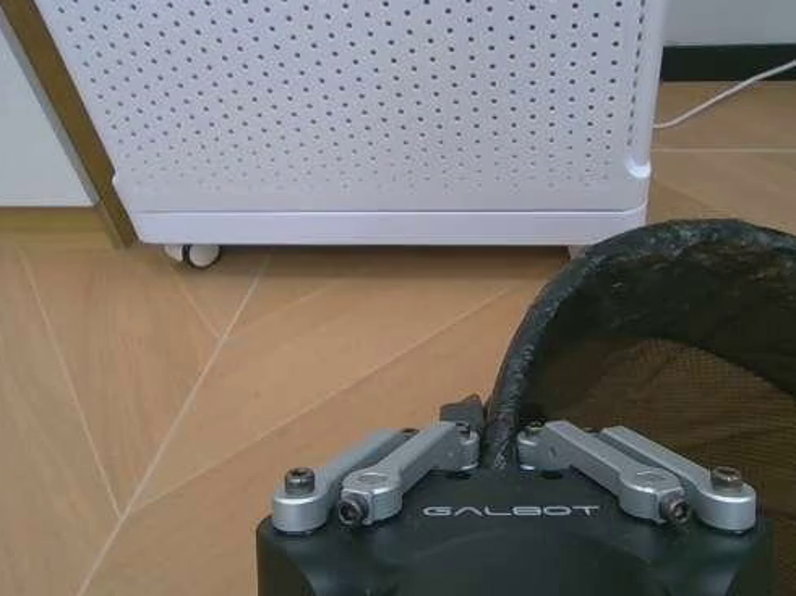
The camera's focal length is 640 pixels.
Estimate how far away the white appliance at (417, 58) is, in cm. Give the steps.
True span: about 54.6 cm
Endpoints: (65, 58), (659, 58)
Span in pixels = 659 - 65 = 594 px
Depth = focal length * true span / span in pixels = 640 * 54.6 / 594 = 58.8 cm
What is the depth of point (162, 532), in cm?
52.2
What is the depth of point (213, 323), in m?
0.713
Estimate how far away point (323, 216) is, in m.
0.696
